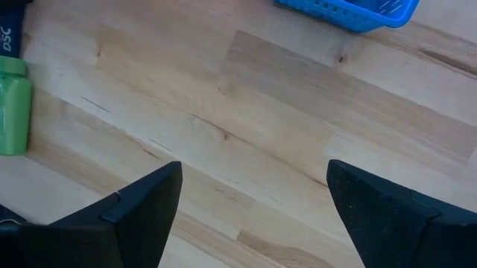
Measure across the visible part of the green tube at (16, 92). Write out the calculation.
Actual size ≈ 9.9 cm
Edges: (16, 58), (16, 155)
Apparent size = 155 - 58 = 97 px
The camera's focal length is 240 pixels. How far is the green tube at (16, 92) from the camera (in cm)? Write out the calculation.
Distance = focal length × actual size / apparent size = 240 × 9.9 / 97 = 24.5 cm
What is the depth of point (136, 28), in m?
0.24
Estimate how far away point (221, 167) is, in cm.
22.8
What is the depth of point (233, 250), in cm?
22.9
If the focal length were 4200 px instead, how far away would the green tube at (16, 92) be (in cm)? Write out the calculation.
Distance = focal length × actual size / apparent size = 4200 × 9.9 / 97 = 428.7 cm
